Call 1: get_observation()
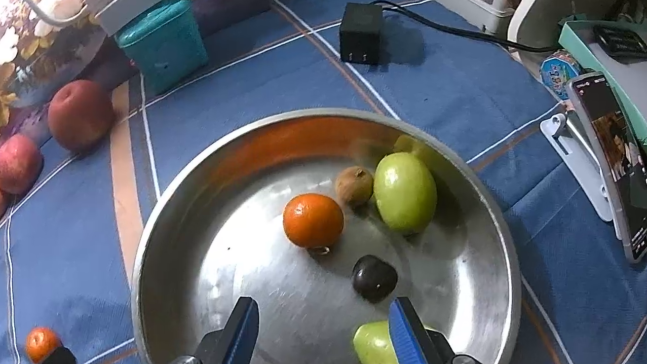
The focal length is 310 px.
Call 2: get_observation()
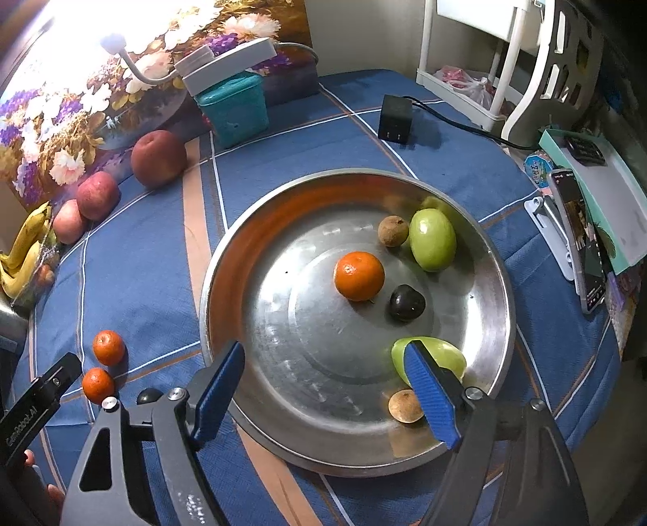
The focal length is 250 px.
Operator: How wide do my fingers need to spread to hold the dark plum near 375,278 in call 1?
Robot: Roughly 27 millimetres.
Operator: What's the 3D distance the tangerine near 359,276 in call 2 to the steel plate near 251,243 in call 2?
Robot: Roughly 93 millimetres.
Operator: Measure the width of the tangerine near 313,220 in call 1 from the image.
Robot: Roughly 37 millimetres.
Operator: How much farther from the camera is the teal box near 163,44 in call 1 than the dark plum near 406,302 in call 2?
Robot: 71 millimetres.
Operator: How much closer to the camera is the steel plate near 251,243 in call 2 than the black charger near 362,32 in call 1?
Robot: 41 millimetres.
